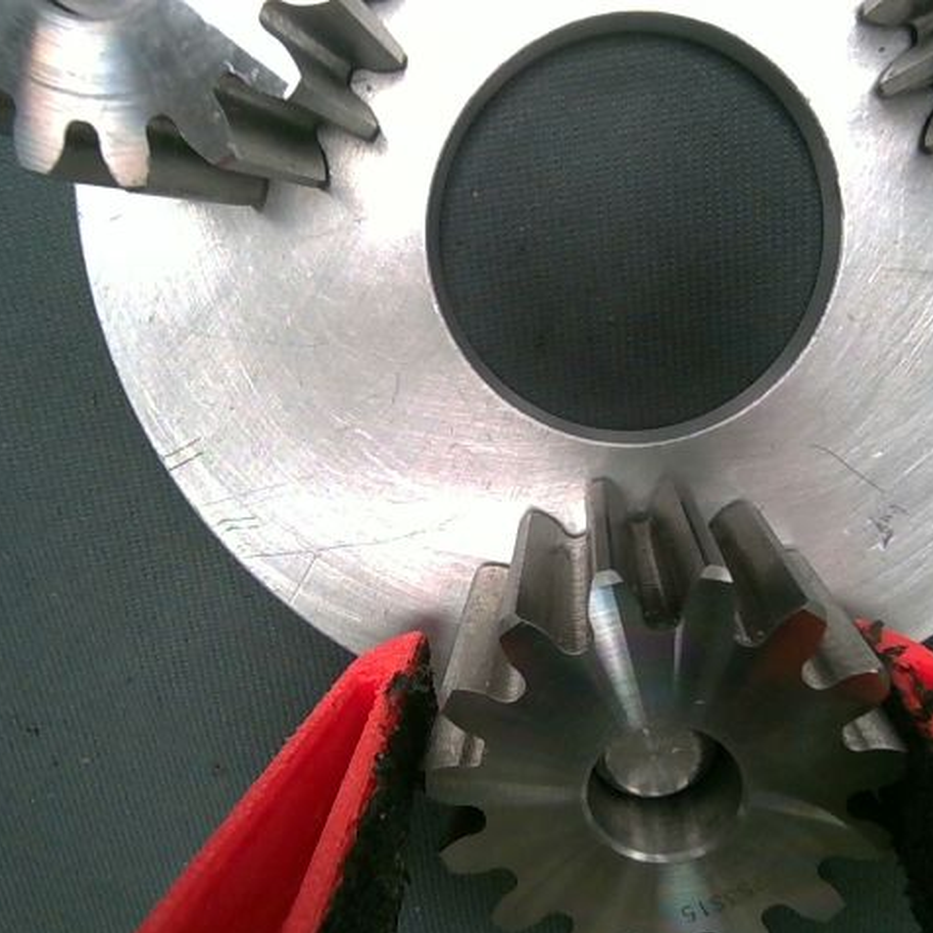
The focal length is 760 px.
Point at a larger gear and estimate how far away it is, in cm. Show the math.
Location: (671, 739)
Edges: (445, 683), (900, 759)
Size in pixels = √((900 - 445)² + (759 - 683)²) = 461 px
True size ≈ 4.6 cm
Distance = focal length · true size / size in pixels = 760 · 4.6 / 461 = 7.6 cm
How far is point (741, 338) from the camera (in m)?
0.10
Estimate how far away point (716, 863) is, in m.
0.08
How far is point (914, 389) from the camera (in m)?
0.10
